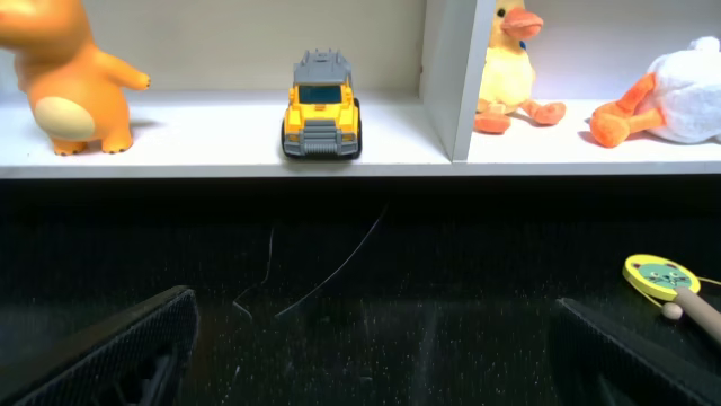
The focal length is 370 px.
From the viewpoint of this photo, point <174, 276> is 319 millimeters away.
The distance between the lens and point <518, 149> is 309 millimeters.
Of point <460, 321> and point <496, 386>, the more remote from the camera is point <460, 321>.
Measured in 3D, the distance from point <379, 187> to point <525, 132> is 170 millimeters.
The estimated depth of point <525, 132> from the camera is 337 millimeters.
